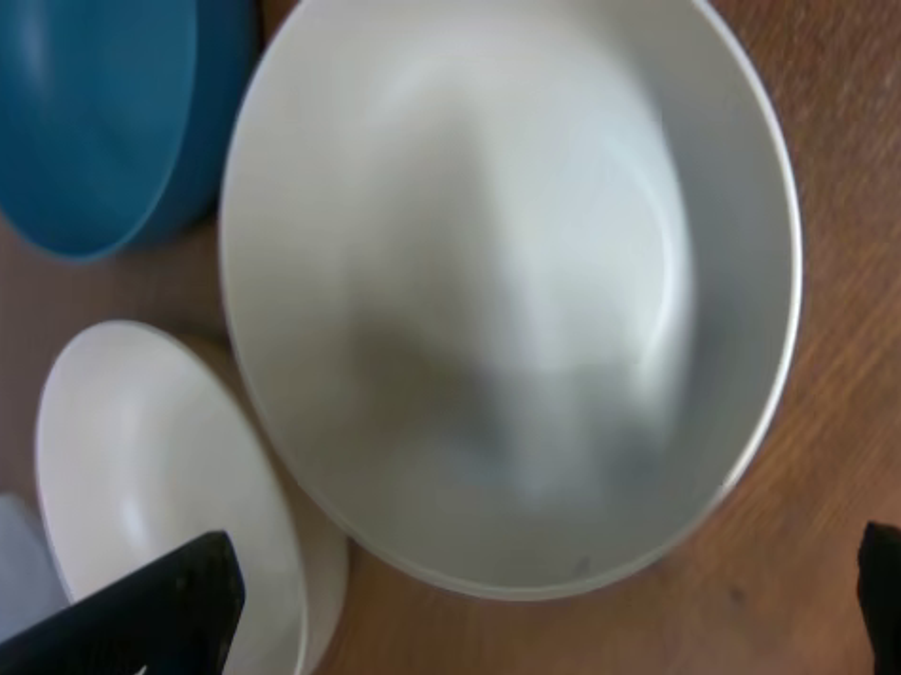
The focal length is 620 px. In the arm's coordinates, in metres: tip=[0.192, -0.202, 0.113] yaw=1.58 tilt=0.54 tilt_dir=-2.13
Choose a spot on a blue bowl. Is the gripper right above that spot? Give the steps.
Blue bowl: pixel (95, 84)
Spot straight below the gripper: (706, 398)
Error right in the image ~ -0.327 m
Error up in the image ~ 0.135 m
Image right, in the arm's axes = (cos(yaw), sin(yaw)) = (cos(1.58), sin(1.58)) = (-0.009, 1.000)
Image up, in the arm's axes = (-sin(yaw), cos(yaw)) = (-1.000, -0.009)
Move = error right * image right + error up * image up = -0.327 * (-0.009, 1.000) + 0.135 * (-1.000, -0.009) = (-0.132, -0.328) m
Goal = tip + move = (0.192, -0.202) + (-0.132, -0.328) = (0.060, -0.530) m
Distance to move = sqrt((-0.132)**2 + (-0.328)**2) = 0.354 m
Lined up (within 0.02 m)? 0.354 >= 0.02, so no
